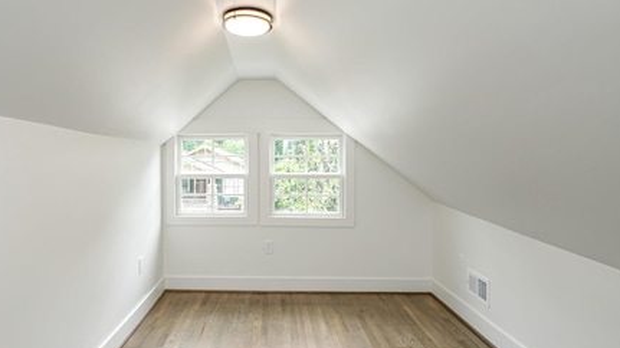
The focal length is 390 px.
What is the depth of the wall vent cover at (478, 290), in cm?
311.1
